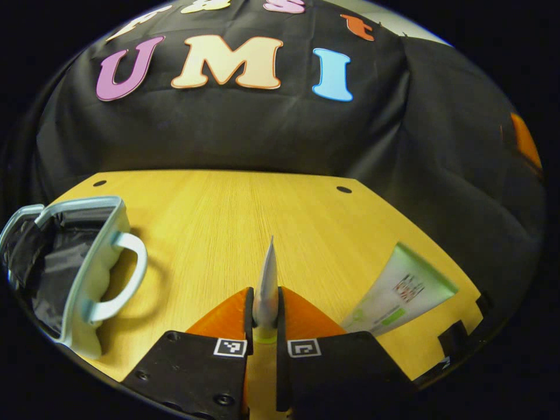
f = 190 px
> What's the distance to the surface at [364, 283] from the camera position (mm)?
245 mm
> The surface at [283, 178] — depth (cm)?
59.9 cm
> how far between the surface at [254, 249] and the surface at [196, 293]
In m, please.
0.122 m
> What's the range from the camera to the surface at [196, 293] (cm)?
19.2 cm
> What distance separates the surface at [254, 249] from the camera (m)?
0.287 m
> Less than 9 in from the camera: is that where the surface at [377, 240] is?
no
